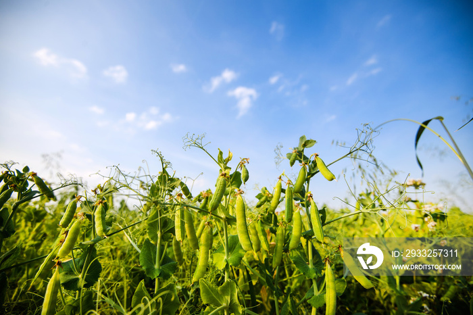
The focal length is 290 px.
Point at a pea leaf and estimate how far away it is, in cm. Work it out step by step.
Location: (75, 276)
Edges: (62, 285), (96, 259)
Size in pixels = sqrt((96 - 62)^2 + (285 - 259)^2) = 43 px
True size ≈ 5.6 cm
Depth = focal length * true size / size in pixels = 290 * 5.6 / 43 = 37.8 cm
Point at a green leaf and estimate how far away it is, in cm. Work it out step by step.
Location: (418, 138)
Edges: (422, 176), (428, 119)
Size in pixels = sqrt((428 - 422)^2 + (176 - 119)^2) = 57 px
True size ≈ 7.1 cm
Depth = focal length * true size / size in pixels = 290 * 7.1 / 57 = 36.1 cm
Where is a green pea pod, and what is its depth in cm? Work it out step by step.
Location: (242, 224)
Edges: (237, 194), (246, 250)
Size in pixels = sqrt((246 - 237)^2 + (250 - 194)^2) = 57 px
True size ≈ 7.4 cm
Depth = focal length * true size / size in pixels = 290 * 7.4 / 57 = 37.6 cm
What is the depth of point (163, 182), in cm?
41.6
